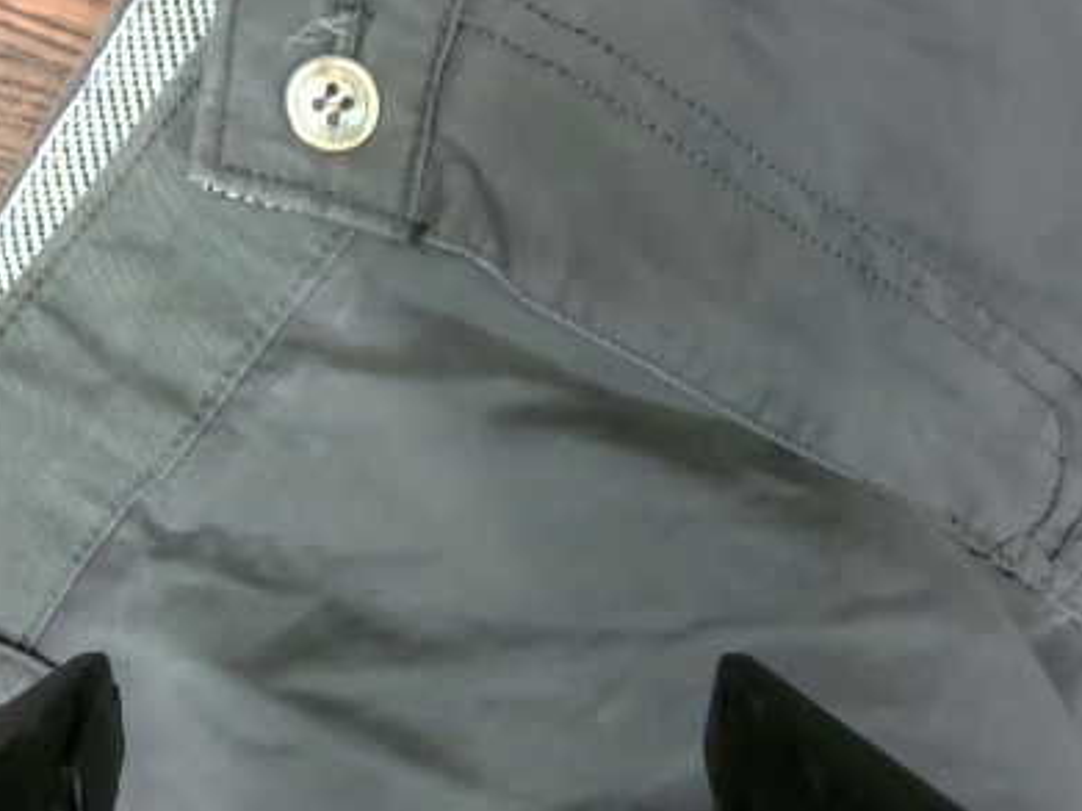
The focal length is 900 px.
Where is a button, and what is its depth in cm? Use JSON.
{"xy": [330, 89], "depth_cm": 15.1}
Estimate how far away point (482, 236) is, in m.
0.167
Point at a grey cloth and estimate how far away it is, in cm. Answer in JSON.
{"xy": [762, 339], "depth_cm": 18.8}
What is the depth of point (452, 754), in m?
0.199
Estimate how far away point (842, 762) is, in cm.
6.9
